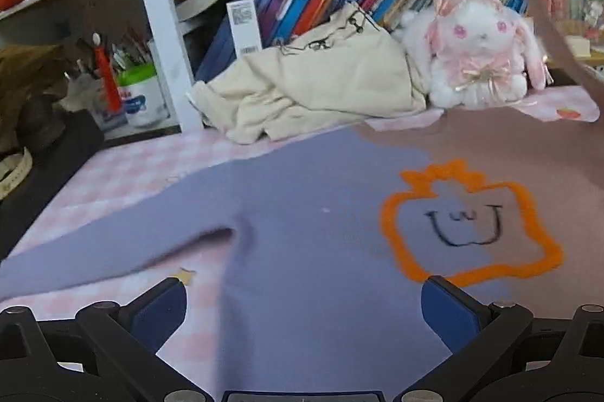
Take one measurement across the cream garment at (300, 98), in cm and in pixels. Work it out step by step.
Actual span ≈ 28.2 cm
Edges: (227, 136), (402, 48)
Span in the image = √((402 - 227)² + (136 - 48)²) = 196 px
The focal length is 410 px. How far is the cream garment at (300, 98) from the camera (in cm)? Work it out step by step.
Depth = focal length × actual span / span in the image = 410 × 28.2 / 196 = 59.0 cm
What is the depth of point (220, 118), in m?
0.563
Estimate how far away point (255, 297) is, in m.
0.291
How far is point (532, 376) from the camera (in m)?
0.061
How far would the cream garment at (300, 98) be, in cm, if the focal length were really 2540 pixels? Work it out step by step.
Depth = focal length × actual span / span in the image = 2540 × 28.2 / 196 = 365.4 cm
